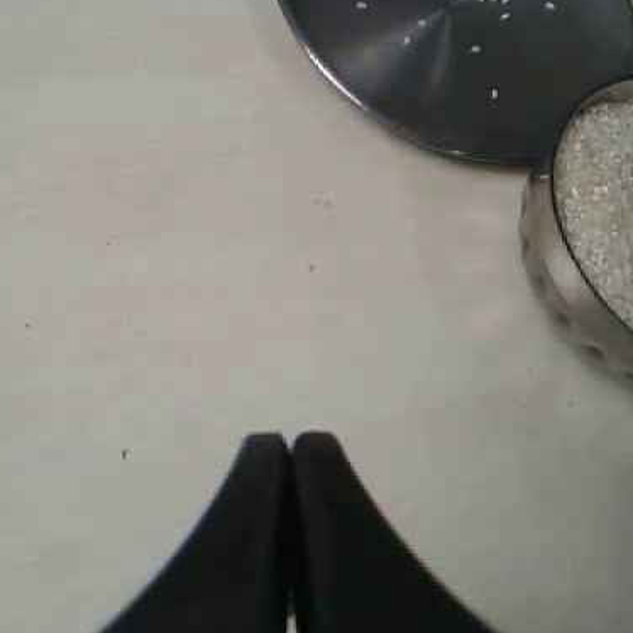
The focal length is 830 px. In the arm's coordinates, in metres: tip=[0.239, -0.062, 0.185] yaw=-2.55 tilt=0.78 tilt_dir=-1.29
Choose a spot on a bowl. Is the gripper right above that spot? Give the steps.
Bowl: at (589, 322)
Where the gripper would land: (126, 560)
Offset right in the image: about 0.164 m
Offset up in the image: about 0.086 m
Image right, in the arm's axes = (cos(yaw), sin(yaw)) = (cos(-2.55), sin(-2.55)) = (-0.830, -0.558)
Image up, in the arm's axes = (-sin(yaw), cos(yaw)) = (0.558, -0.830)
Move = offset right * image right + offset up * image up = 0.164 * (-0.830, -0.558) + 0.086 * (0.558, -0.830) = (-0.088, -0.163) m
New position = tip + move = (0.239, -0.062) + (-0.088, -0.163) = (0.151, -0.225) m
Length of the move = sqrt((-0.088)^2 + (-0.163)^2) = 0.185 m
Lined up (within 0.02 m)? 0.185 >= 0.02, so no
